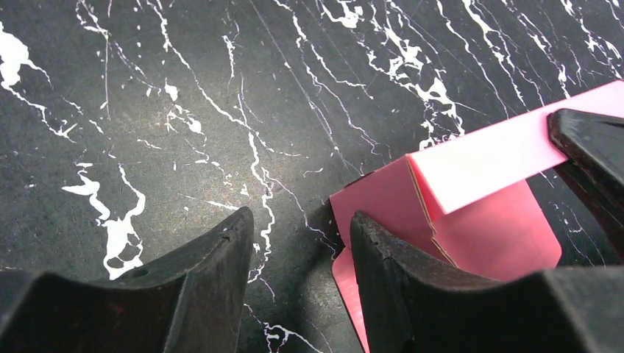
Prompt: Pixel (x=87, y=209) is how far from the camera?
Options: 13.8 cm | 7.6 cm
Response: 13.8 cm

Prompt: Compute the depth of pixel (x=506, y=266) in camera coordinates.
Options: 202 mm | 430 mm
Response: 202 mm

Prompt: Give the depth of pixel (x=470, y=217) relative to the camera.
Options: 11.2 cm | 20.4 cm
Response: 20.4 cm

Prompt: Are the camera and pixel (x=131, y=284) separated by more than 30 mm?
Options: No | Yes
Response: Yes

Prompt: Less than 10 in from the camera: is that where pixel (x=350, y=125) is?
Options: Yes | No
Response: Yes

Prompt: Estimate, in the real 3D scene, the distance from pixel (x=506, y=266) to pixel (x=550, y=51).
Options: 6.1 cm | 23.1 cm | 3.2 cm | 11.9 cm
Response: 23.1 cm

